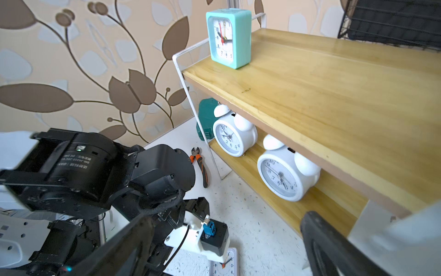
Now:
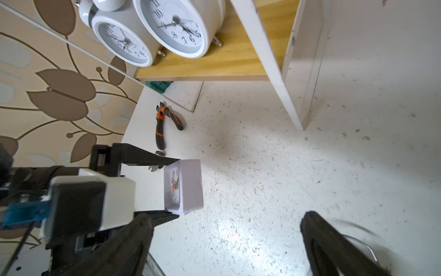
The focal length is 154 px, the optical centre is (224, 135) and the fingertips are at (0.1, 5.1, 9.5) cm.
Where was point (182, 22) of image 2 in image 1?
[282, 177]
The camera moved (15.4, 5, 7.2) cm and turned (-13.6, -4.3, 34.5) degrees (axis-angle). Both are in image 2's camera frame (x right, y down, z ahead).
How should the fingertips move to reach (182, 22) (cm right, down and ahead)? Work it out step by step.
Same point in image 1: (282, 177)
Lens distortion: small
Without the rotation = (282, 177) rotated by (13.6, 4.3, -34.5) degrees = (298, 98)
Shift in x = 298 − 182 = 116 px
Pixels from centre = 298 − 224 = 74 px
Depth = (focal length × move right − pixels from centre × move ahead) ÷ shift = (154 × 15.4 − 74 × 7.2) ÷ 116 = (2371.6 − 532.8) ÷ 116 = 1838.8 ÷ 116 = 15.9 cm
Right of the camera ≈ -4.4 cm
Down from the camera ≈ -10.9 cm
Offset = (right, down, depth) − fingertips = (-4.4, -10.9, 15.9) − (0.1, 5.1, 9.5) = (-4.5, -16.0, 6.4) cm
Between the fingers? no
